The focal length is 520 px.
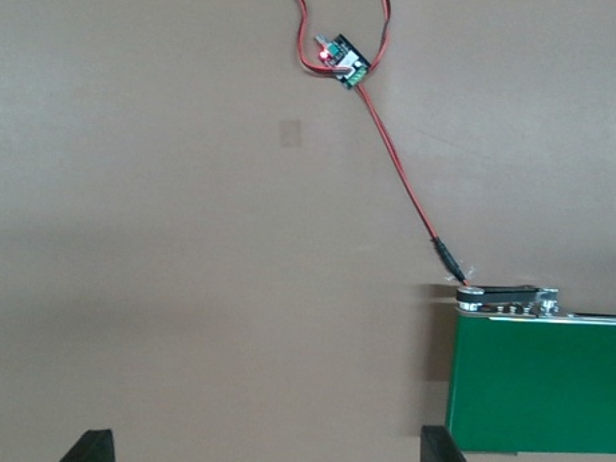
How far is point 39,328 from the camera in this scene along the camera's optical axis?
57.7cm

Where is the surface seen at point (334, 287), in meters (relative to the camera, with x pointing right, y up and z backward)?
(0.030, -0.065, -0.593)

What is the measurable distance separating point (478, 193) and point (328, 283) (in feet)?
0.650

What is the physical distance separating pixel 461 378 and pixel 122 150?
0.437 meters

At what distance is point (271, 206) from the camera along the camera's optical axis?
1.895 feet

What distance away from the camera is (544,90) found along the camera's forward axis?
22.82 inches

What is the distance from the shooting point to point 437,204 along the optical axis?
58.9cm

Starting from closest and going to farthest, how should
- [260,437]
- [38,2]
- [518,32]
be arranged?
[38,2], [518,32], [260,437]

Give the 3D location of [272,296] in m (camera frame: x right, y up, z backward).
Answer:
(-0.040, -0.075, -0.590)

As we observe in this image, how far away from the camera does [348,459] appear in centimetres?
62.1

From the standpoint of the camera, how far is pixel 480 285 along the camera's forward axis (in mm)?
604

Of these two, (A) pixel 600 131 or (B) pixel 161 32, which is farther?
(A) pixel 600 131

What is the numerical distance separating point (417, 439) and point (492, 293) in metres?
0.210

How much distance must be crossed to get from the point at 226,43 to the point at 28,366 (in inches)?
16.67

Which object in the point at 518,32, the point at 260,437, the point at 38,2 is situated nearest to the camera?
the point at 38,2

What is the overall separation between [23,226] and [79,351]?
152 millimetres

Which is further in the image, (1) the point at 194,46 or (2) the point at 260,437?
(2) the point at 260,437

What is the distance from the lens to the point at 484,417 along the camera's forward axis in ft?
1.806

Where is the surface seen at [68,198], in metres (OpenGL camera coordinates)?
(-0.261, 0.035, -0.562)

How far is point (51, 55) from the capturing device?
0.543 metres

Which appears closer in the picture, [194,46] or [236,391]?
[194,46]

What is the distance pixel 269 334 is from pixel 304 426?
122 mm

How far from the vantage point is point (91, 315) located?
1.901 ft
